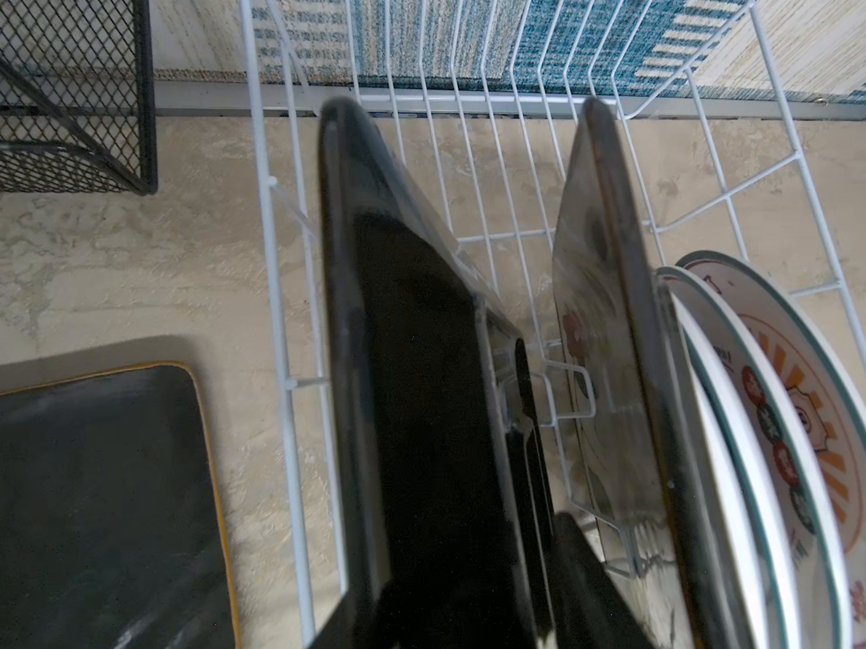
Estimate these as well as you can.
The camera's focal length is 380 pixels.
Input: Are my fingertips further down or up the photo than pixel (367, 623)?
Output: In the photo, the fingertips appear further up.
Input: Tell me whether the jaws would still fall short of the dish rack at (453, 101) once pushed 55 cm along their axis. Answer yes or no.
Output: no
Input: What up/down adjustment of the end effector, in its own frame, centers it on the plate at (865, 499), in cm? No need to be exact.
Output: The up/down move of the end effector in its own frame that lines it up with the plate at (865, 499) is 2 cm down.
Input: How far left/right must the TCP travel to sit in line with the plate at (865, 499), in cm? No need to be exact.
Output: For the plate at (865, 499): 13 cm to the right.
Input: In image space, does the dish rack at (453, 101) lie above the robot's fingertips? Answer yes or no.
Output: Yes.
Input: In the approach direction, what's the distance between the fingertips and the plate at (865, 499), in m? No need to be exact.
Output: Close to 0.03 m.
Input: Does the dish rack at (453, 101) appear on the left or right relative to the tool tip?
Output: Left, no doubt.
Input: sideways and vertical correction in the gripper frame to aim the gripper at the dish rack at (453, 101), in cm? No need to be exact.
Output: To line the gripper up with the dish rack at (453, 101) in its own frame, it should move 2 cm to the left and 9 cm up.
